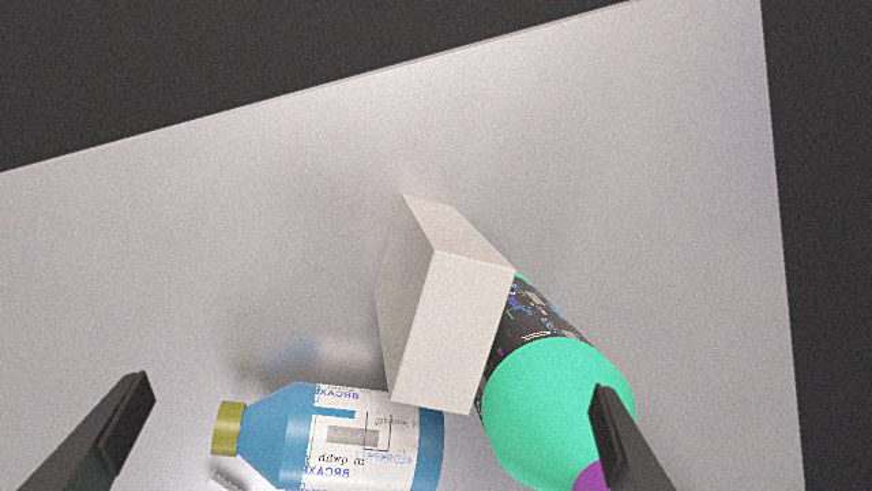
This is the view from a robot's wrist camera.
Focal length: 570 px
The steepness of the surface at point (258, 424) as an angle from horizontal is 53°.
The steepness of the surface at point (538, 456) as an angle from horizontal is 63°.
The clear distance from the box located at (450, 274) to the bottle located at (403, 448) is 2.0 inches.
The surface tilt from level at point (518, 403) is 63°.
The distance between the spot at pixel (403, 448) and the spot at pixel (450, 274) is 5.8 inches.
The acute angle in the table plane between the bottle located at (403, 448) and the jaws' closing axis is 10°.
